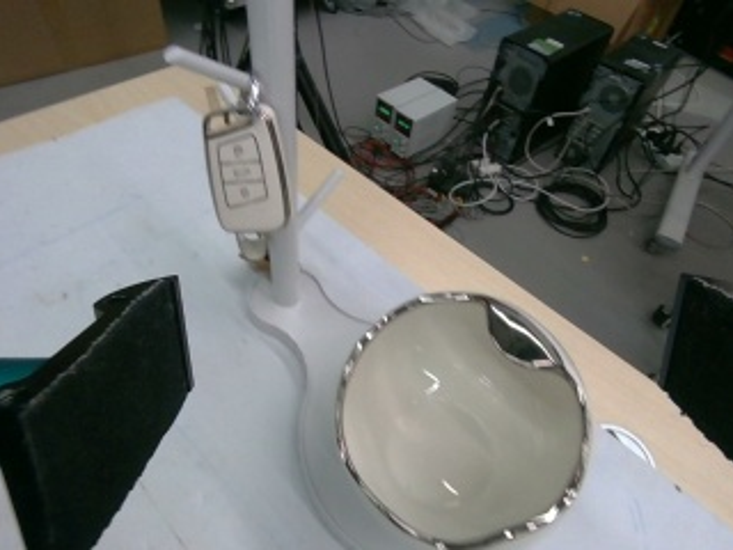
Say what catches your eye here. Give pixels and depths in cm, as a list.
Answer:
- bowl (459, 418): 31.0 cm
- white stand (276, 69): 23.1 cm
- car key (243, 173): 24.8 cm

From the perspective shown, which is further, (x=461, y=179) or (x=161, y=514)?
(x=461, y=179)

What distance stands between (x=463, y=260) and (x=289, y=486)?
252 millimetres

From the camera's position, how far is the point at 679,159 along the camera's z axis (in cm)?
163.8

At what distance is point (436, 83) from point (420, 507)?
1788 mm

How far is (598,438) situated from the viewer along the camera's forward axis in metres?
0.339

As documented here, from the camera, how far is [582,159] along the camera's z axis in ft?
5.092

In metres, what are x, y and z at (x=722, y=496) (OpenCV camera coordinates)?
(0.235, 0.146, 0.324)

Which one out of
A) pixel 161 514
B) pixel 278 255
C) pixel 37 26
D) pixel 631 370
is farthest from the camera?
pixel 37 26

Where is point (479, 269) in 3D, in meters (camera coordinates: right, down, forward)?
(0.103, -0.005, 0.450)

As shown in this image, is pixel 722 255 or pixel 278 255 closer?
pixel 278 255

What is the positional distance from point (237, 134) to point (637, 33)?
7.865 feet

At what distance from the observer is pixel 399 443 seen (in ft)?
0.996

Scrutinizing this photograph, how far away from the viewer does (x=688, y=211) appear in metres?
1.395

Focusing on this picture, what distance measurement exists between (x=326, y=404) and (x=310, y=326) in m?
0.062

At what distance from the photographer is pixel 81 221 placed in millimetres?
421

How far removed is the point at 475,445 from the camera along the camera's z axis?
305mm

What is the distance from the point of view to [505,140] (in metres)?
1.537
